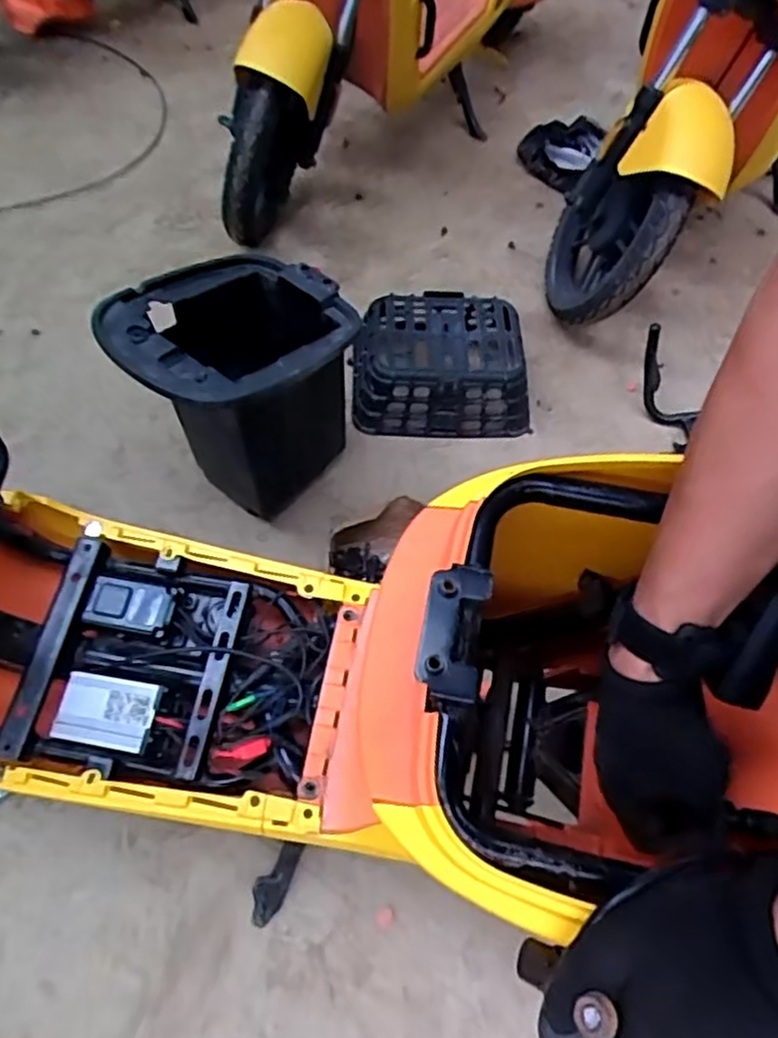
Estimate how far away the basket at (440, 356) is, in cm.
123.1
